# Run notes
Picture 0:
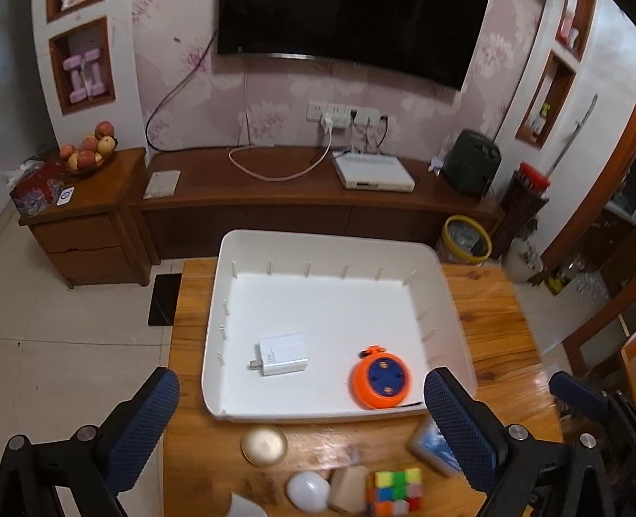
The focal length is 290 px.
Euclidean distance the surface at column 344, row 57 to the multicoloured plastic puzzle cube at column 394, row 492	126.9 cm.
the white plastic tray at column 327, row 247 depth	41.3 cm.
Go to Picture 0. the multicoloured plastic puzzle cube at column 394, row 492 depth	22.6 cm.
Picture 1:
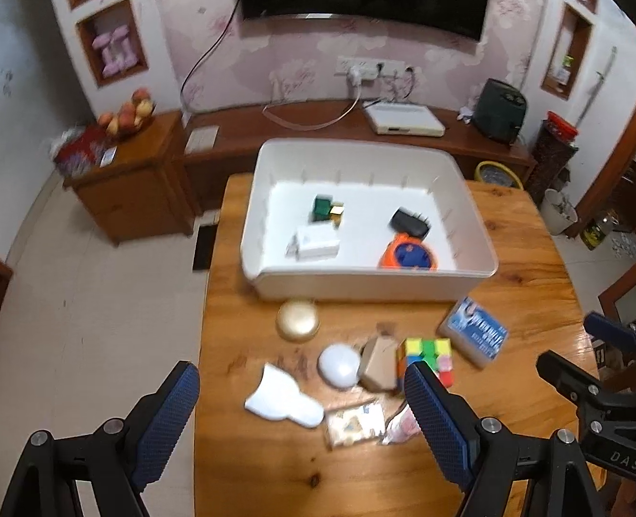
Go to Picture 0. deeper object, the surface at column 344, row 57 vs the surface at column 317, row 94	The surface at column 317, row 94.
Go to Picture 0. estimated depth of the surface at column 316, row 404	32.6 cm.
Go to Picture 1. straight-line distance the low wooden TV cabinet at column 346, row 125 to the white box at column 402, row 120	24.5 cm.
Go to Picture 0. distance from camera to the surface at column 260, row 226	114.4 cm.
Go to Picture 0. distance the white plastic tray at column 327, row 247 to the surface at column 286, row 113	98.9 cm.
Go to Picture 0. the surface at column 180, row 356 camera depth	33.8 cm.
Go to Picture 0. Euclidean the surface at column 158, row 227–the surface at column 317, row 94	86.3 cm.
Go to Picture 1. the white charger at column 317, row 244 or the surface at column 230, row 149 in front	The white charger at column 317, row 244.
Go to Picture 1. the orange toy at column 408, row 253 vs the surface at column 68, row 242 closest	The orange toy at column 408, row 253.
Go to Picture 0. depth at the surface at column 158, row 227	104.8 cm.
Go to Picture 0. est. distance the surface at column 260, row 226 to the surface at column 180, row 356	84.8 cm.
